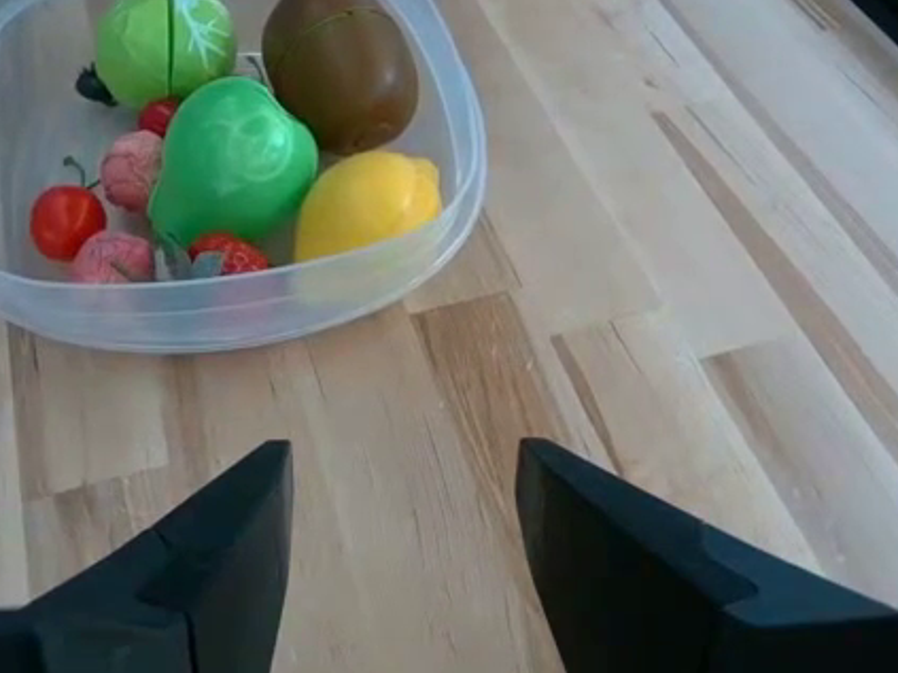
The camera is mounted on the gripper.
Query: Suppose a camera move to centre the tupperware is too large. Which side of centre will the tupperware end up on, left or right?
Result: right
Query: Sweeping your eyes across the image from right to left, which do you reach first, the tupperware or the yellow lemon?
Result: the yellow lemon
